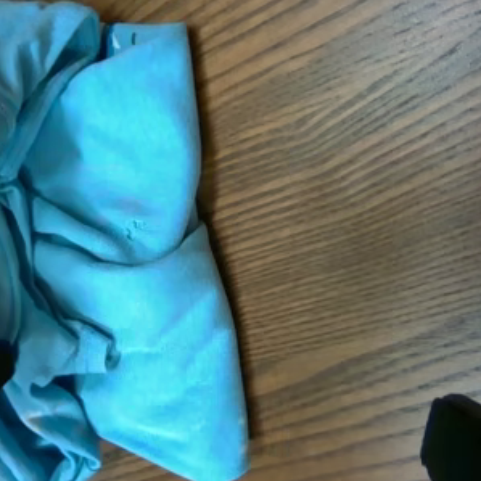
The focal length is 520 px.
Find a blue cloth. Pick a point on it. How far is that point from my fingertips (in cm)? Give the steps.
Where the fingertips would meet: at (181, 421), depth ≈ 9.5 cm
Blue cloth: at (42, 110), depth ≈ 21.9 cm
Ahead = object depth − fingertip depth = 21.9 − 9.5 = 12.4 cm
Right of the fingertips ≈ -5.8 cm
Down from the fingertips ≈ -8.5 cm
Total distance = √(ahead² + right² + down²) = √(12.4² + (-5.8)² + (-8.5)²) = 16.1 cm
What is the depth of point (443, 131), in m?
0.18
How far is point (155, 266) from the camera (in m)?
0.22
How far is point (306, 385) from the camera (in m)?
0.23
